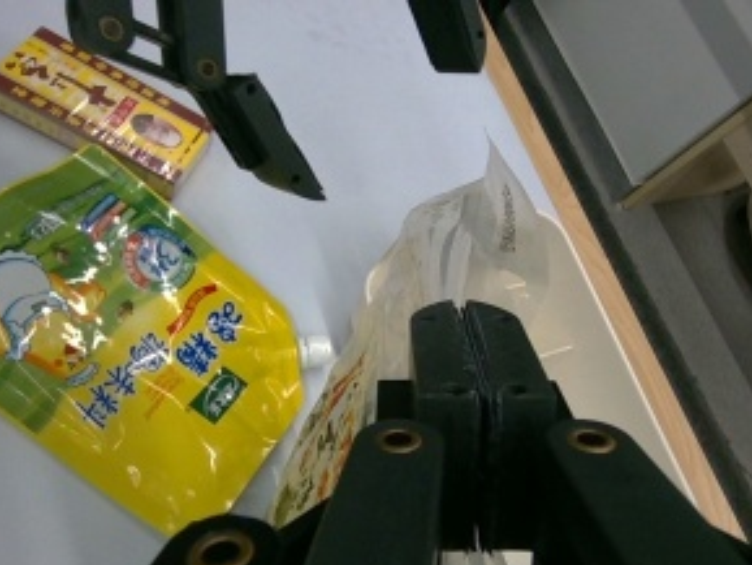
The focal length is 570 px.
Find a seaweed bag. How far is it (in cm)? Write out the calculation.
Position in the image: (76, 305)
Edges: (28, 431), (189, 226)
Span in pixels = sqrt((189 - 28)**2 + (431 - 226)**2) = 261 px
Real span ~ 14.3 cm
Depth = focal length * real span / span in pixels = 570 * 14.3 / 261 = 31.2 cm
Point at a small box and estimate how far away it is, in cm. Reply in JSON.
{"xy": [55, 87], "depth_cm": 34.5}
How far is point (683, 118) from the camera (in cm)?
139.2
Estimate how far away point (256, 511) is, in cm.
32.2
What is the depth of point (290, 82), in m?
0.458
